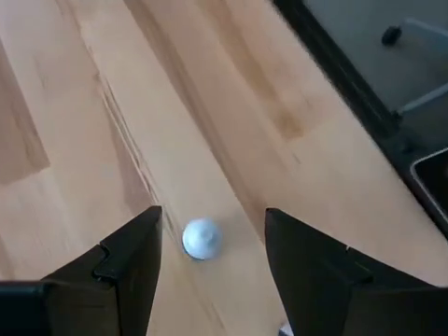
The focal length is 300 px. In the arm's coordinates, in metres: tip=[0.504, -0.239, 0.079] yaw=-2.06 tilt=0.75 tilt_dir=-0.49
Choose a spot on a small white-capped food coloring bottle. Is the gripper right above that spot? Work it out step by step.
Small white-capped food coloring bottle: at (201, 237)
Going straight down, the gripper lands at: (216, 232)
Gap right in the picture ≈ -0.007 m
Gap up in the picture ≈ -0.002 m
Picture right, in the arm's axes = (cos(yaw), sin(yaw)) = (cos(-2.06), sin(-2.06)) = (-0.470, -0.883)
Picture up, in the arm's axes = (-sin(yaw), cos(yaw)) = (0.883, -0.470)
Move = gap right * picture right + gap up * picture up = -0.007 * (-0.470, -0.883) + (-0.002) * (0.883, -0.470) = (0.002, 0.007) m
New position = tip + move = (0.504, -0.239) + (0.002, 0.007) = (0.506, -0.232) m
Length of the move = sqrt(0.002^2 + 0.007^2) = 0.007 m
Lined up (within 0.02 m)? 0.007 < 0.02, so yes
